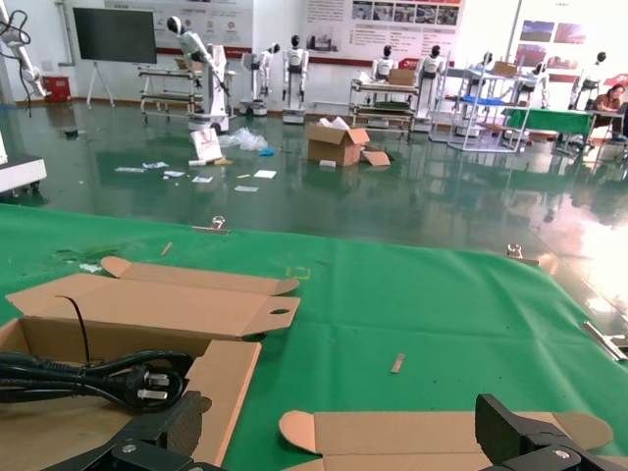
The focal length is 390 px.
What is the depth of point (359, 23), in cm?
548.5
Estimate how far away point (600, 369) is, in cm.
46.2
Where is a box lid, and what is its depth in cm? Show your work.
Position in the image: (123, 269)
Edges: (101, 265), (293, 290)
Span in the image = √((293 − 101)² + (290 − 265)²) = 194 px
Actual span ≈ 29.6 cm
Distance = focal length × actual span ÷ span in the image = 390 × 29.6 ÷ 194 = 59.5 cm
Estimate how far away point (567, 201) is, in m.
3.595
